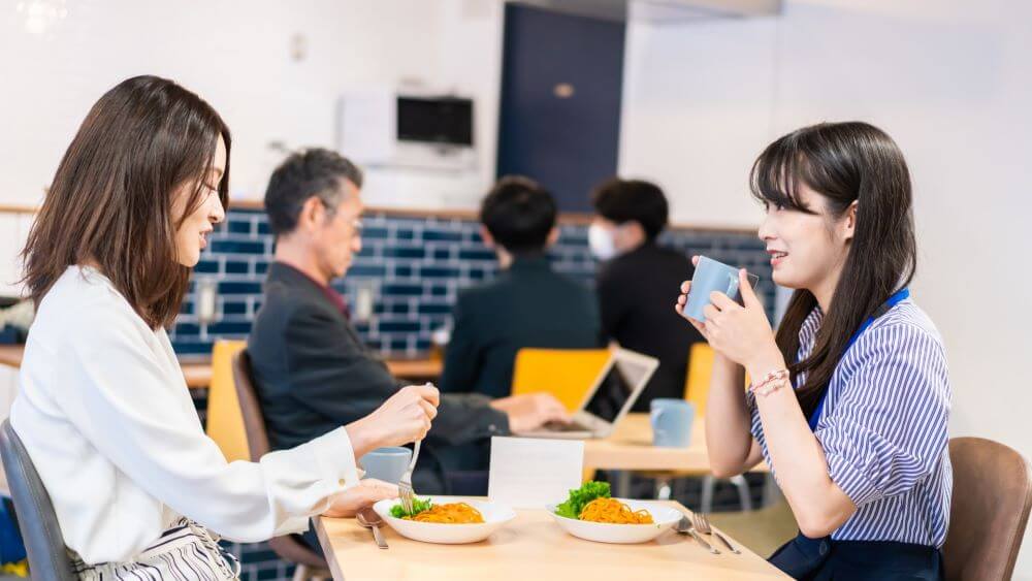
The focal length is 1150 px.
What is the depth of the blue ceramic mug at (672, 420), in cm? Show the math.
Endpoints: (672, 398), (672, 448)
Real span ≈ 11.8 cm
Span in the image = 448 - 398 = 50 px
Distance from the camera = focal length × real span / span in the image = 1150 × 11.8 / 50 = 271.4 cm
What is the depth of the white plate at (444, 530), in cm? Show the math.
Endpoints: (373, 509), (515, 515)
Real span ≈ 21.0 cm
Span in the image = √((515 - 373)² + (515 - 509)²) = 142 px
Distance from the camera = focal length × real span / span in the image = 1150 × 21.0 / 142 = 170.1 cm
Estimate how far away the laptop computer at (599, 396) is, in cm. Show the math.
Endpoints: (520, 434), (658, 361)
Real span ≈ 38.2 cm
Span in the image = √((658 - 520)² + (434 - 361)²) = 156 px
Distance from the camera = focal length × real span / span in the image = 1150 × 38.2 / 156 = 281.6 cm
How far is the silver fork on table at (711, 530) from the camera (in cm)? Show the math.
Endpoints: (692, 513), (735, 554)
Real span ≈ 9.7 cm
Span in the image = √((735 - 692)² + (554 - 513)²) = 59 px
Distance from the camera = focal length × real span / span in the image = 1150 × 9.7 / 59 = 189.1 cm
